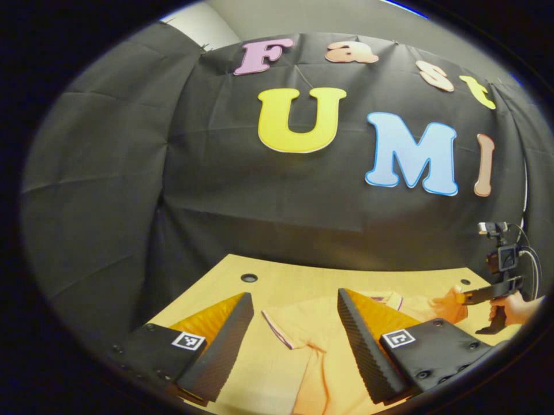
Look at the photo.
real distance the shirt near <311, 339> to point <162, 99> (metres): 1.277
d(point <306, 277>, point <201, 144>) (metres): 0.759
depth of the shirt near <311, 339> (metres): 0.300
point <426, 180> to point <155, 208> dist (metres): 1.196
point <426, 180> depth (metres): 0.486
